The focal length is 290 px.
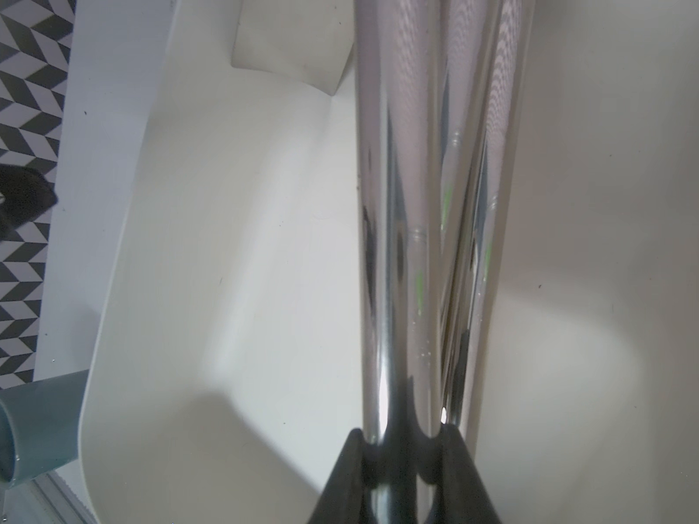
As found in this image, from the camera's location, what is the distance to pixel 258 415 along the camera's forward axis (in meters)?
0.201

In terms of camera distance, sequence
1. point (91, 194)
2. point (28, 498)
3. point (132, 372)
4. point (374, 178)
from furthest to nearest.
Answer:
point (28, 498)
point (91, 194)
point (132, 372)
point (374, 178)

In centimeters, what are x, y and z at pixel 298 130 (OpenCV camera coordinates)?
(-2.9, -7.3, 18.0)

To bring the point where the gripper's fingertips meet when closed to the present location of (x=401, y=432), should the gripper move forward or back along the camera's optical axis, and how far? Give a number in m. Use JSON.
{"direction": "back", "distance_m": 0.031}

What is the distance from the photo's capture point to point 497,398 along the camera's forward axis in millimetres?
153

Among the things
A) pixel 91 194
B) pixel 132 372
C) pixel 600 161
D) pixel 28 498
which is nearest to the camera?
pixel 600 161

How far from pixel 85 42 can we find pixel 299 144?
0.350m

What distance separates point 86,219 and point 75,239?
0.030 metres

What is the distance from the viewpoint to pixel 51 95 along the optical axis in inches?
14.61

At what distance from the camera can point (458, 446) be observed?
0.073m

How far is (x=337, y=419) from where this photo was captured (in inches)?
7.04

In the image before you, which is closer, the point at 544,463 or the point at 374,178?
the point at 374,178

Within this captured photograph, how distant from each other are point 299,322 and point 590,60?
0.199m

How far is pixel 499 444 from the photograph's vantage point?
15.3 centimetres

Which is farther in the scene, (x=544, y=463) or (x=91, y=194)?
(x=91, y=194)

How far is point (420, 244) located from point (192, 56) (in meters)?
0.135

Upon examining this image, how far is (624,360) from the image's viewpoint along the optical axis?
12.8 cm

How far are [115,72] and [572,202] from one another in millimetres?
429

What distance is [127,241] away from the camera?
0.507 feet

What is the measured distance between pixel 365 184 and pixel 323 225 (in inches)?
4.52

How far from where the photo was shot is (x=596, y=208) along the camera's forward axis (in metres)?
0.129

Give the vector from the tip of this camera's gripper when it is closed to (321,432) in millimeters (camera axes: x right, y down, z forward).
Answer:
(-30, 46, 91)

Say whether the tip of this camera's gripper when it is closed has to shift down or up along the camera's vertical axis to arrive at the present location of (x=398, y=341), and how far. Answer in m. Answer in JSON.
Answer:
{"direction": "up", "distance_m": 0.037}

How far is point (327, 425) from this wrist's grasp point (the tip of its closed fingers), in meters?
0.102

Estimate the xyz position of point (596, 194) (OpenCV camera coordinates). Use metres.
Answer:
(0.116, -0.030, 0.129)

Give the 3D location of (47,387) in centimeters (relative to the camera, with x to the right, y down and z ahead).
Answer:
(-27.8, 10.9, 29.6)

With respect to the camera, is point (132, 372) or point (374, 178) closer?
point (374, 178)
